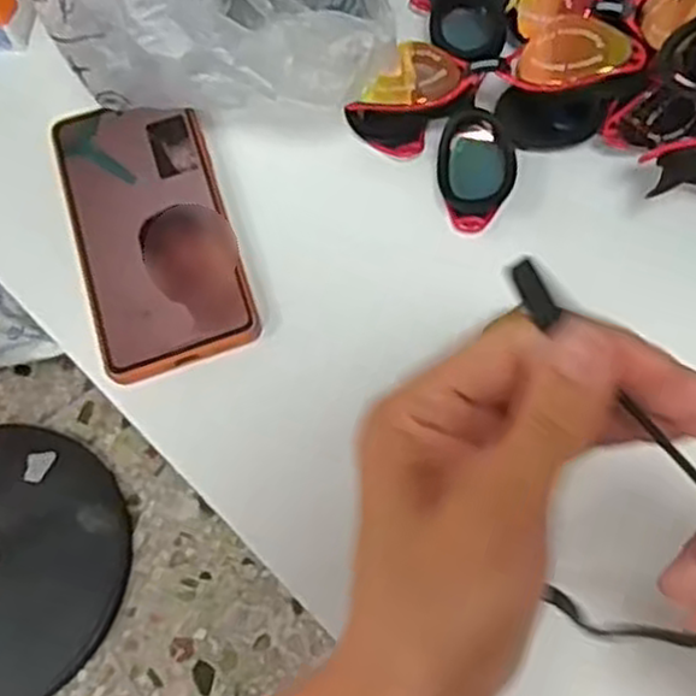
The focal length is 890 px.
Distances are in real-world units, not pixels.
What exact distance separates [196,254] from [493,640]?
0.974 feet

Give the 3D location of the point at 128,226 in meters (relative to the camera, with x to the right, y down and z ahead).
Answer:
(-0.111, -0.063, 0.470)

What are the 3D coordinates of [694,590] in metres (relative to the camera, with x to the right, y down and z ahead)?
(0.099, 0.069, 0.247)

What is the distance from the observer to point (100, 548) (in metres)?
1.215

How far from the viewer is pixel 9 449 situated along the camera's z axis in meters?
1.274

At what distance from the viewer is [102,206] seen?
479mm

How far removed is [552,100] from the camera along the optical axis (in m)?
0.460

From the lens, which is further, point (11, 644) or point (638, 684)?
point (11, 644)

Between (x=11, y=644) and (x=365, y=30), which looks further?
(x=11, y=644)

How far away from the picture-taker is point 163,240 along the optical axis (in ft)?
1.532

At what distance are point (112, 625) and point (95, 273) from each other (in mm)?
837

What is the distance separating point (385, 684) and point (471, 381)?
0.261 feet

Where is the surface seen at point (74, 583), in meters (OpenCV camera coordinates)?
(-0.345, 0.299, 1.200)

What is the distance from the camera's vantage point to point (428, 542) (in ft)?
0.716

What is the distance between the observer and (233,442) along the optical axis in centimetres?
44.8

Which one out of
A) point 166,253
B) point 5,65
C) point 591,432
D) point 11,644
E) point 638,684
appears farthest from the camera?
point 11,644

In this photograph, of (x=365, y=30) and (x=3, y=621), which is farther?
(x=3, y=621)

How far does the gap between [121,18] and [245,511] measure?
0.780ft

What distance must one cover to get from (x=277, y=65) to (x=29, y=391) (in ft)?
3.380

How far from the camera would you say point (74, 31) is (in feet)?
1.414

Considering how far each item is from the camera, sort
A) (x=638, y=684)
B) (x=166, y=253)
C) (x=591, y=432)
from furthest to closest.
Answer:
(x=166, y=253) > (x=638, y=684) > (x=591, y=432)

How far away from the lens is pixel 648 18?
0.453 meters

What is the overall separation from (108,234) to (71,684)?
2.876ft
